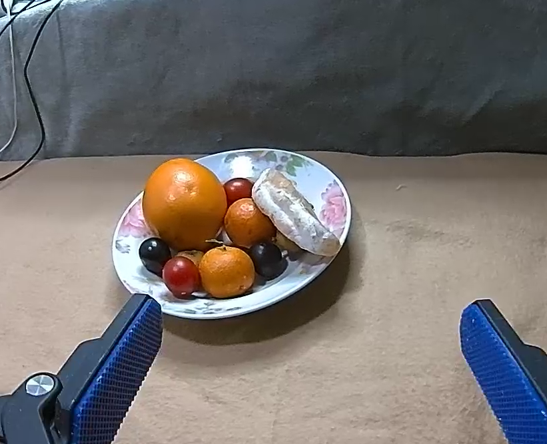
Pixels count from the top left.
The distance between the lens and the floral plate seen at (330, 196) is 30.2 cm.
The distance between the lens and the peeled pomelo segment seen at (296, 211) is 24.5 cm.
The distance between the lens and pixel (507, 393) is 7.7 cm.
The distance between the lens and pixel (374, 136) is 37.3 cm.
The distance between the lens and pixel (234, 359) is 23.9 cm.
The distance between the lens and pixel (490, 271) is 25.5 cm.
